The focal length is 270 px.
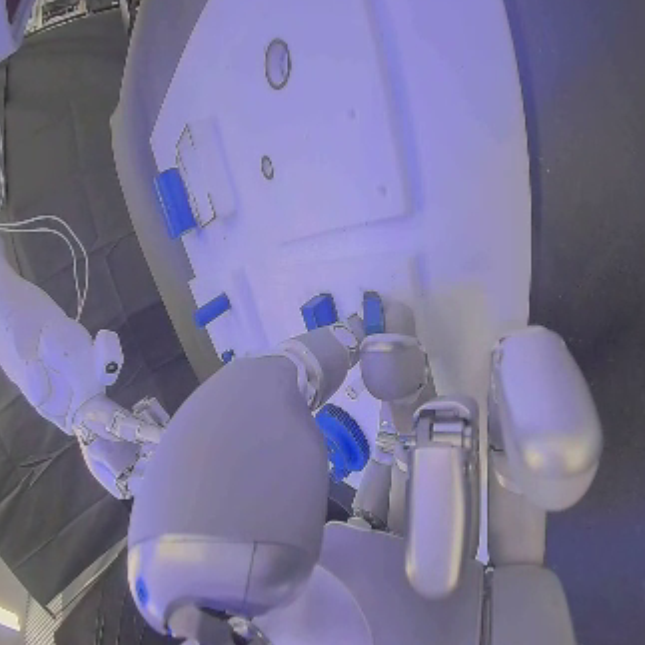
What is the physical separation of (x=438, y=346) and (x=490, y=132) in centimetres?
8.4

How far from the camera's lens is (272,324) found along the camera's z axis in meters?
0.241

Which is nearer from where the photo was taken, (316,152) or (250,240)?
(316,152)

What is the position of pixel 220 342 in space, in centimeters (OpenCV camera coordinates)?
(-13.4, 1.9, 34.6)

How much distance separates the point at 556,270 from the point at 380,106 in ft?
0.292

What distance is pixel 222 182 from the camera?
0.206m

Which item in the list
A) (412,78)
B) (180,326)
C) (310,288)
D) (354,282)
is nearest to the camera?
(412,78)

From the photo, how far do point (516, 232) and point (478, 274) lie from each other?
0.88 inches

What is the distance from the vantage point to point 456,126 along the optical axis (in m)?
0.090

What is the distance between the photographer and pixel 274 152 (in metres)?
0.158

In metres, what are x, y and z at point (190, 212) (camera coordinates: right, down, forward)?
(-0.146, -0.101, 0.281)

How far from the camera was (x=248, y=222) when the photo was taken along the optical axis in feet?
0.693

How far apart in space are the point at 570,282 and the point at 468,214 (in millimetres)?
46

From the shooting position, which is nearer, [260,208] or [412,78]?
[412,78]

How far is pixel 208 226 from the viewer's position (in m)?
0.274

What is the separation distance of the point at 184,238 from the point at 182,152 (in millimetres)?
145

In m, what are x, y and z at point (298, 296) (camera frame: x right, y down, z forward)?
(-0.017, -0.015, 0.198)

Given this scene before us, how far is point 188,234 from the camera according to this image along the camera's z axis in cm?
33.0

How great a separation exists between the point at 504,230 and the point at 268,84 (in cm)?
14.2

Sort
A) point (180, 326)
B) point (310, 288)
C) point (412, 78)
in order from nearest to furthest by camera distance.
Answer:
1. point (412, 78)
2. point (310, 288)
3. point (180, 326)

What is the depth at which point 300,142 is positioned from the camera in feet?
0.464

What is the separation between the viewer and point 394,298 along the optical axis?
137 mm

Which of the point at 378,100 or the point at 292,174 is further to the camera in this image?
the point at 292,174
